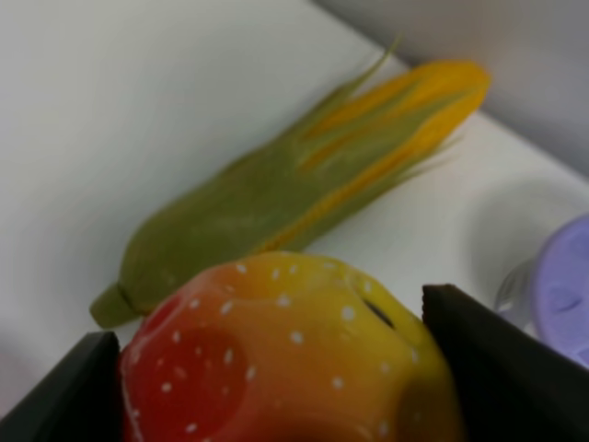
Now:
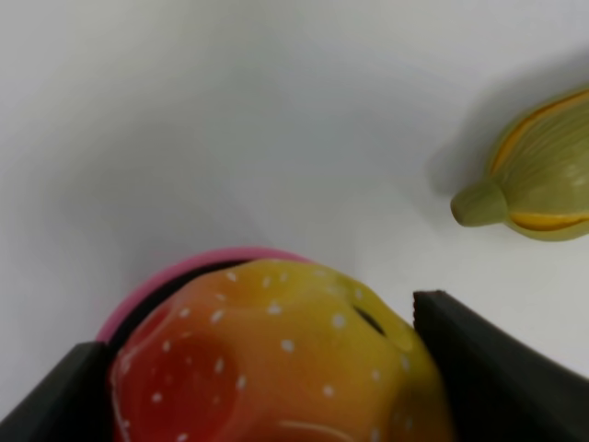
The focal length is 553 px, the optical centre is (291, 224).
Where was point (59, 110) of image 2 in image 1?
out of view
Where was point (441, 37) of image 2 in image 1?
[73, 170]
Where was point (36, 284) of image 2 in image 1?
out of view
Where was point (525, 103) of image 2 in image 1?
[157, 206]
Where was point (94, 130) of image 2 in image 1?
out of view
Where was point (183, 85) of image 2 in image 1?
out of view
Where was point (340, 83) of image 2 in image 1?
out of view
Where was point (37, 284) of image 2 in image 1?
out of view
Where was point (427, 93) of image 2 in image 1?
[66, 219]
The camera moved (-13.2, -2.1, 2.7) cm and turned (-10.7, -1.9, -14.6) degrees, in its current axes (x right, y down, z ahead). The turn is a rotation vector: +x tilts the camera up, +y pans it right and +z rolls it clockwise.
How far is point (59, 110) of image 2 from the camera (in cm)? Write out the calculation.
Match in image 1: out of view, so can't triangulate
Estimated depth ≈ 19.7 cm
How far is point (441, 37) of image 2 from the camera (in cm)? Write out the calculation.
Match in image 1: (73, 170)
Lens distortion: small
With the camera's turn undone = (73, 170) rotated by (10.7, 1.9, 14.6) degrees = (119, 11)
Parallax in x = 119 - 441 = -322 px
Pixels from centre = 119 - 291 = -172 px
Depth = (focal length × move right - pixels from centre × move ahead) / parallax = (553 × (-13.2) - (-172) × 2.7) / (-322) = (-7299.6 - (-464.4)) / (-322) = -6835.2 / (-322) = 21.2 cm
